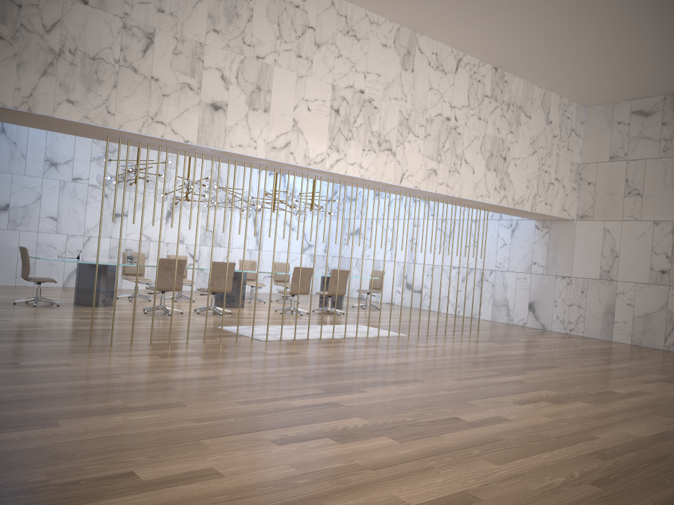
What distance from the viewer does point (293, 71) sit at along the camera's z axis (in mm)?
7978

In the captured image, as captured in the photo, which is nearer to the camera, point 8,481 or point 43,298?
point 8,481

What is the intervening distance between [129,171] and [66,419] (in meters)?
7.15

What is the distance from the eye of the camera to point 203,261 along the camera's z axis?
1598 cm

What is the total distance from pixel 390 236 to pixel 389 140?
825 cm

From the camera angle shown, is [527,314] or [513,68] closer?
[513,68]

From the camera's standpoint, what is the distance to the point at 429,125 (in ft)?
31.9

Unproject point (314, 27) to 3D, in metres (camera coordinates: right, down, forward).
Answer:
(-0.31, -3.16, 8.17)

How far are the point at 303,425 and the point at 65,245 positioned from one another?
1128 cm

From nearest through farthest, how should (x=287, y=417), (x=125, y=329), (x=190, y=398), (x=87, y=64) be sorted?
(x=287, y=417) < (x=190, y=398) < (x=87, y=64) < (x=125, y=329)

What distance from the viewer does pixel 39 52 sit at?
602 cm

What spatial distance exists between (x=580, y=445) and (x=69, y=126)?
20.0ft

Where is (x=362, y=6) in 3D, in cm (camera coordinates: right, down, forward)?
(37, -364, 863)

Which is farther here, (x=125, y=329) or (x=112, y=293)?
(x=112, y=293)

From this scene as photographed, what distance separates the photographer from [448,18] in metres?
8.79

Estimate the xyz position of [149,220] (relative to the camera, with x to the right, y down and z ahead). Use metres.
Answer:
(-4.81, -0.82, 14.98)

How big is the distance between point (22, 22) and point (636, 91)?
10679mm

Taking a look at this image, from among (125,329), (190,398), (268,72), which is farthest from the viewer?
(125,329)

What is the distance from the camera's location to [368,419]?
15.4ft

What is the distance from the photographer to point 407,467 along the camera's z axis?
367cm

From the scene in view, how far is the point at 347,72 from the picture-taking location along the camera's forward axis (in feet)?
28.1

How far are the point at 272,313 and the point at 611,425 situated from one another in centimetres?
765

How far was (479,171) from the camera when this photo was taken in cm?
1061
